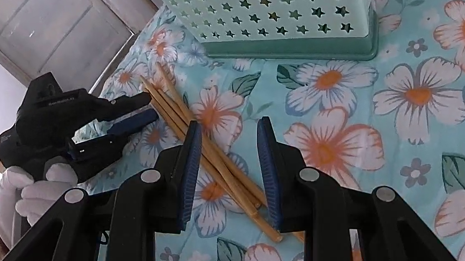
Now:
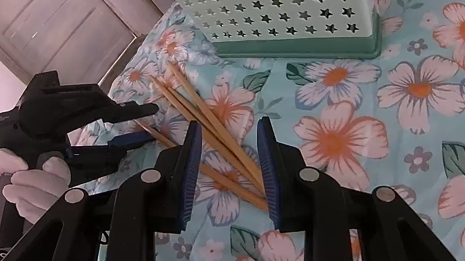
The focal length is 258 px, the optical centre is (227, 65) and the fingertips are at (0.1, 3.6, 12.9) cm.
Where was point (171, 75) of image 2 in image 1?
[160, 77]
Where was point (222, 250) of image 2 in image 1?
out of view
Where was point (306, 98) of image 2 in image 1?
[297, 103]
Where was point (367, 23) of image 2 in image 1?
[363, 22]
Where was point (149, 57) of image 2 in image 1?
[139, 57]
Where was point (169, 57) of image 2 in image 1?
[158, 58]
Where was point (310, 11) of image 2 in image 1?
[300, 10]
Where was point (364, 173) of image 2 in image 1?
[357, 186]
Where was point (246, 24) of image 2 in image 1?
[234, 24]
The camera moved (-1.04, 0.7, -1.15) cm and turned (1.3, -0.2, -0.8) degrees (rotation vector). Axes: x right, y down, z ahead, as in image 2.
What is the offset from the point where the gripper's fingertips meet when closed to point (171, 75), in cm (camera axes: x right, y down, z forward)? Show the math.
In image 1: (160, 77)
Lens distortion: too large to triangulate
Depth ≈ 31.7 cm
Right of the camera = (x − centre x) × depth ÷ focal length = (171 − 227) × 31.7 ÷ 258 = -6.9 cm
Down from the camera = (y − centre y) × depth ÷ focal length = (75 − 65) × 31.7 ÷ 258 = 1.2 cm
Offset = (right, down, depth) − fingertips = (-6.9, 1.2, 31.7) − (0.1, 3.6, 12.9) = (-7.0, -2.4, 18.8) cm
Between the fingers? no
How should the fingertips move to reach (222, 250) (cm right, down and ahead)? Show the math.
In image 1: out of view, so can't triangulate
Depth ≈ 14.3 cm
Right of the camera ≈ -0.3 cm
Down from the camera ≈ 12.7 cm
Offset = (right, down, depth) − fingertips = (-0.3, 12.7, 14.3) − (0.1, 3.6, 12.9) = (-0.4, 9.1, 1.4) cm
Between the fingers? no
